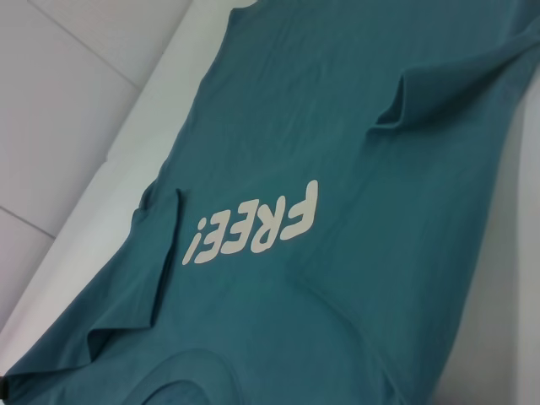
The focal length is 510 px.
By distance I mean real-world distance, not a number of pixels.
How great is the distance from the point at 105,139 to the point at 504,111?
94.0 centimetres

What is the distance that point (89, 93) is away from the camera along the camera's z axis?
42.99 inches

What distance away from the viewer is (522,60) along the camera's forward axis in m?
0.32

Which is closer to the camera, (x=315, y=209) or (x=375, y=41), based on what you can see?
(x=315, y=209)

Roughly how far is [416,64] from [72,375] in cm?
43.8

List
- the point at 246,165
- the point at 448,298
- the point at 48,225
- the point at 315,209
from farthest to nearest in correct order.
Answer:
the point at 48,225 > the point at 246,165 > the point at 315,209 > the point at 448,298

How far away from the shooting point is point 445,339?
25.7 centimetres

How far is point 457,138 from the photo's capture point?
319mm

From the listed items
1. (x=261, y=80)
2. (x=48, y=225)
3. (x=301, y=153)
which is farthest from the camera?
(x=48, y=225)

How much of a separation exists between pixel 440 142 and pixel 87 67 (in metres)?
0.95

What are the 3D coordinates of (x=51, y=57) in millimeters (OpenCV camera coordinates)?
(-450, -297, 1044)

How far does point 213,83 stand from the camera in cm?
77.8

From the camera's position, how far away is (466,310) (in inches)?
10.27

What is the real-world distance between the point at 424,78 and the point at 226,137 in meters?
0.31

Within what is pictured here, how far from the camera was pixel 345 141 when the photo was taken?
1.333 feet

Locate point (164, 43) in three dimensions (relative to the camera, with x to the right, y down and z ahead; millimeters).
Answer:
(-266, -387, 1237)

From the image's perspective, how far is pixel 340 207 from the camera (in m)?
0.36

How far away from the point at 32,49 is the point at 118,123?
0.710 feet

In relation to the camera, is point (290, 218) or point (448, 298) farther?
point (290, 218)

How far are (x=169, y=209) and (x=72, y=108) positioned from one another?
59.5cm

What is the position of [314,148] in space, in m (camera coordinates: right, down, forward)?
(0.034, -0.049, 0.442)

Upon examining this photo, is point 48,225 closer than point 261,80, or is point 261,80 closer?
point 261,80

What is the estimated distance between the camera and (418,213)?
0.993ft
